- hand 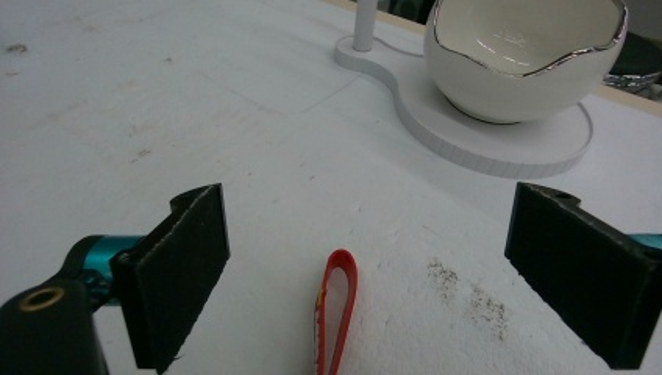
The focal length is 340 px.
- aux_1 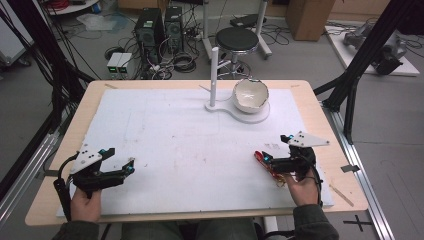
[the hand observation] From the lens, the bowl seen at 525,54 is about 295 mm away.
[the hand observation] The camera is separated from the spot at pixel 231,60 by 351 mm.
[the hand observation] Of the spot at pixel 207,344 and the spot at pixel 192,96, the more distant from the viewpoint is the spot at pixel 192,96.
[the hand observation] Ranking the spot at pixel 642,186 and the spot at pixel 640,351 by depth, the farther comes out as the spot at pixel 642,186.
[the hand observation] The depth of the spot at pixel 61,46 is 356 mm.
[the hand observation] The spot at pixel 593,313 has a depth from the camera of 72 mm.
